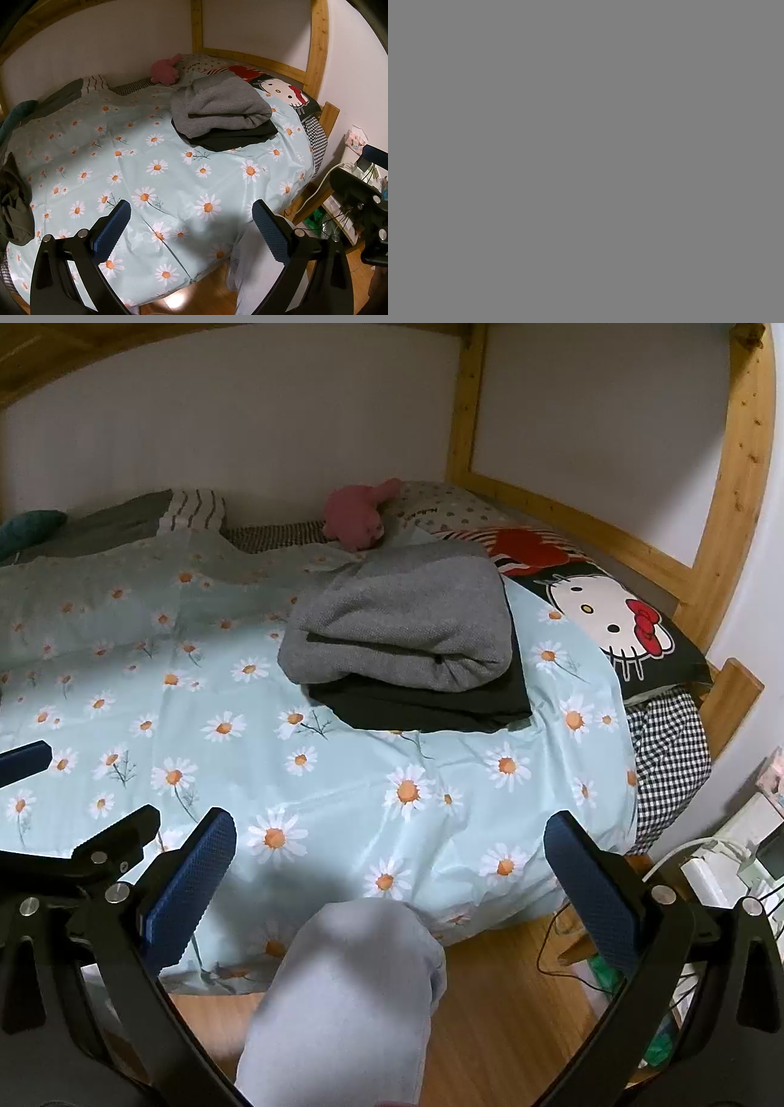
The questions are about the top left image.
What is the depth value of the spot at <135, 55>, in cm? 92.9 cm
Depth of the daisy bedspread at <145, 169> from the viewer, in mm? 399 mm
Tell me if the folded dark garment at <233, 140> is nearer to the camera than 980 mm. Yes
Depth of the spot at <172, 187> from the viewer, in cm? 36.0 cm
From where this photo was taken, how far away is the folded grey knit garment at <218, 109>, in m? 0.361 m
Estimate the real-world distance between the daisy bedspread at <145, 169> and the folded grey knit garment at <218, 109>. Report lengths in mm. 254 mm
